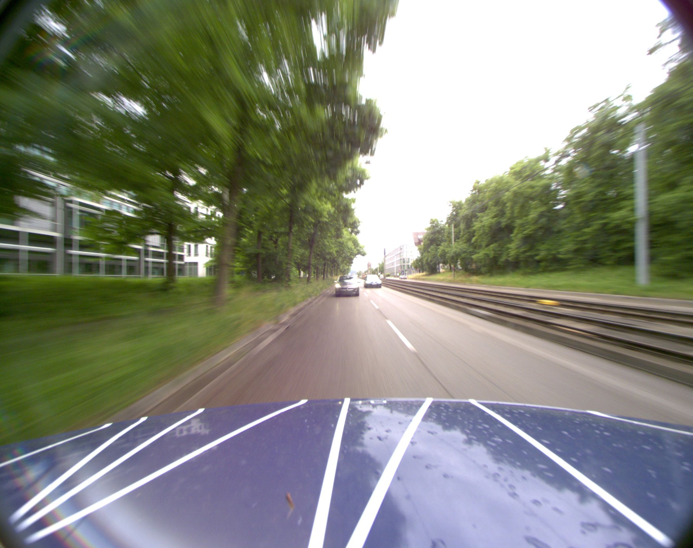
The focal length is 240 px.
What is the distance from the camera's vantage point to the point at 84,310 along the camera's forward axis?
8576 mm

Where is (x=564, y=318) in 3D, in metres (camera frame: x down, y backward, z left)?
(1.31, -7.69, -6.84)

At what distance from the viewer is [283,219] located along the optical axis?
1365 cm

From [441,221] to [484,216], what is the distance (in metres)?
26.4

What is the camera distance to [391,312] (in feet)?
33.6

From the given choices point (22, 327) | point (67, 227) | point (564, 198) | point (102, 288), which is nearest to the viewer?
point (22, 327)

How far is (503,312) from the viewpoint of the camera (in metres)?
9.87

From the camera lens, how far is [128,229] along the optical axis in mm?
14420

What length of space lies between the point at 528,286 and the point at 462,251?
53.8 feet

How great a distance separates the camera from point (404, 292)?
19.2 meters

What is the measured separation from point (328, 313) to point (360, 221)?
1302 cm

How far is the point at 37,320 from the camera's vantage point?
703cm

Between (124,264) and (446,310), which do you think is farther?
(124,264)

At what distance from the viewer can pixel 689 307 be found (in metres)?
11.3

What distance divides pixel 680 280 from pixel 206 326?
2563 centimetres

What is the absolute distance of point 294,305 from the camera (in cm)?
1033

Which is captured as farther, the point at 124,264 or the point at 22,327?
the point at 124,264

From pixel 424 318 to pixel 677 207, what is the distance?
58.9 ft

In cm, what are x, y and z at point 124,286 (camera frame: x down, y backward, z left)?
(60, -1417, 1301)

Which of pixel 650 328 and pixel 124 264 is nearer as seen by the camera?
pixel 650 328

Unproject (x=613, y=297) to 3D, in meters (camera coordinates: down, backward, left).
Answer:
(1.37, -16.32, -17.84)

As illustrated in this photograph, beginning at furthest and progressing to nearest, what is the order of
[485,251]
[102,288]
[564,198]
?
[485,251]
[564,198]
[102,288]

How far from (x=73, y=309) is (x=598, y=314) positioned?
60.1ft
